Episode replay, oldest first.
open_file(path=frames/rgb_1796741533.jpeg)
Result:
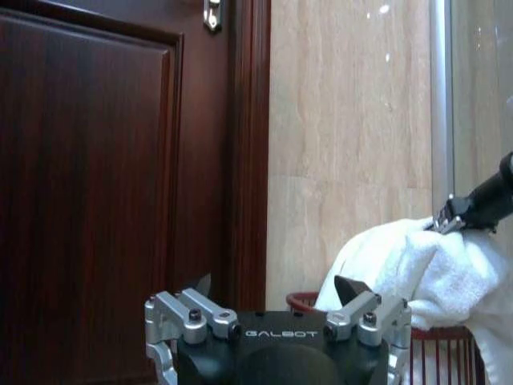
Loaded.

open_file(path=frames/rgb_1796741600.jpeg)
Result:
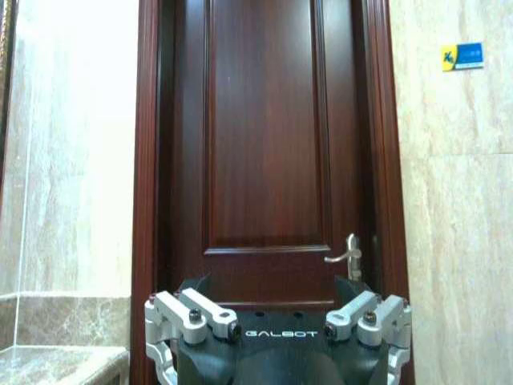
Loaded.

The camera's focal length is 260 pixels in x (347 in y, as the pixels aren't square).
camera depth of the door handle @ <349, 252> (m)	0.830
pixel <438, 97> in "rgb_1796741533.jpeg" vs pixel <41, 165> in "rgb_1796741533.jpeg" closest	pixel <41, 165> in "rgb_1796741533.jpeg"
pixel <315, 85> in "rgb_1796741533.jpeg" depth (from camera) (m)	0.629
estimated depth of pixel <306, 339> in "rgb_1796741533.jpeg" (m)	0.122
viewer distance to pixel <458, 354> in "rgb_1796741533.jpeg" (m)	0.401
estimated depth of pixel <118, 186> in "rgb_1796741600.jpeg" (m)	0.833
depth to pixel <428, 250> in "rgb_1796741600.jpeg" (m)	0.746
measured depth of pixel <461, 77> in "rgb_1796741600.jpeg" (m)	0.798
